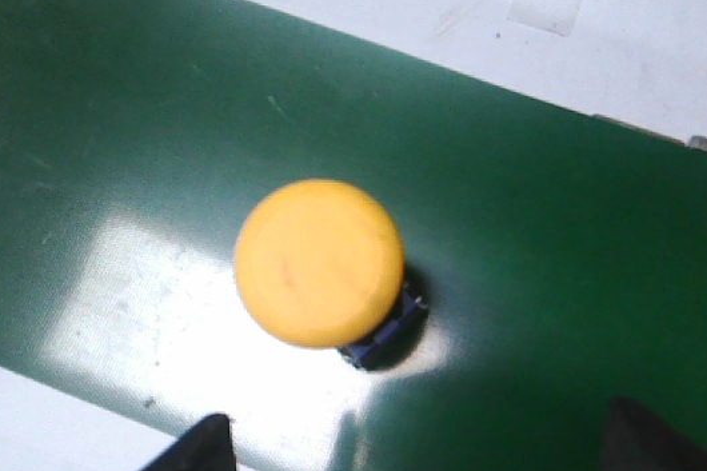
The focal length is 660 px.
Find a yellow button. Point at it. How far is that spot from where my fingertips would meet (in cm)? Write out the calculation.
Where the fingertips would meet: at (429, 458), depth ≈ 11.7 cm
Yellow button: at (318, 259), depth ≈ 14.6 cm
Forward = object depth − fingertip depth = 14.6 − 11.7 = 2.9 cm
Right of the fingertips ≈ -2.4 cm
Down from the fingertips ≈ -3.6 cm
Distance = √(forward² + right² + down²) = √(2.9² + (-2.4)² + (-3.6)²) = 5.2 cm
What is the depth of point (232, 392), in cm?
21.6
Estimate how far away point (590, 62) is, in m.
0.301
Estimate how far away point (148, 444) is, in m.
0.284
